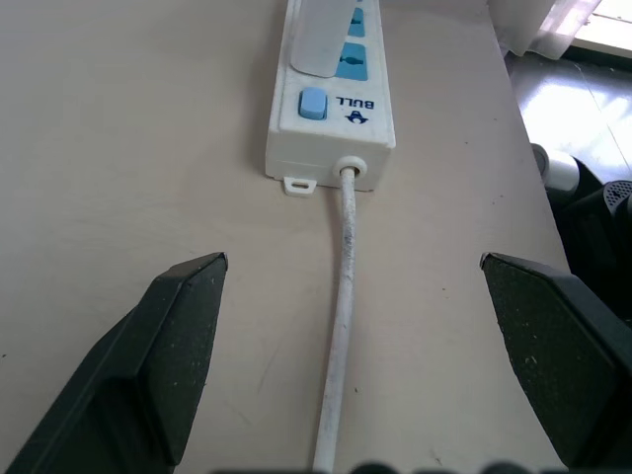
**Question:** Quick one: depth of the spot at pixel (456, 446) in cm?
**Answer:** ~14.2 centimeters

**Question:** How much distance separates the camera from the spot at pixel (343, 174) in cm?
**Answer:** ~18.1 centimeters

**Question:** Give the 3D distance separating the spot at pixel (456, 446) and the spot at pixel (131, 351). Give it in cm.
**Answer:** ~12.9 centimeters

**Question:** What depth would a depth sensor at the camera report for the spot at pixel (411, 259) in cm?
**Answer:** ~18.2 centimeters

**Question:** 10 centimeters: is the spot at pixel (439, 29) farther than that from the camera?
**Answer:** Yes

